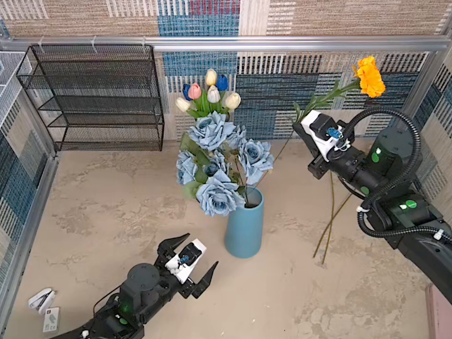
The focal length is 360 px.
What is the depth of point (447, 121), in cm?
101.5
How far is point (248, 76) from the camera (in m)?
1.090
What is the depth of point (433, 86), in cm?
107.4
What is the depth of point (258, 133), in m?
1.268
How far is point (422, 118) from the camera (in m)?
1.137
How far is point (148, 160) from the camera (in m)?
1.189
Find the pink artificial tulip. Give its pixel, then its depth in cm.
(194, 92), 93.2 cm
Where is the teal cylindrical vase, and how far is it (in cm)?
(244, 225), 85.5 cm
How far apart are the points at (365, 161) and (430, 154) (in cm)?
67.2
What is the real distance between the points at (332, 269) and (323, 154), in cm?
45.7
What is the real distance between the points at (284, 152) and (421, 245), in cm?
31.9
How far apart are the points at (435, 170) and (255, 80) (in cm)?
60.5
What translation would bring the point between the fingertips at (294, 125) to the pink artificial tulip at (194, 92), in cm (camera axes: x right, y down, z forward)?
-20.5, -12.0, 23.4
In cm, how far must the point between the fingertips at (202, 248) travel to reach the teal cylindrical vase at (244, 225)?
11.9
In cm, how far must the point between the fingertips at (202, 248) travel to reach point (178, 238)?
6.5
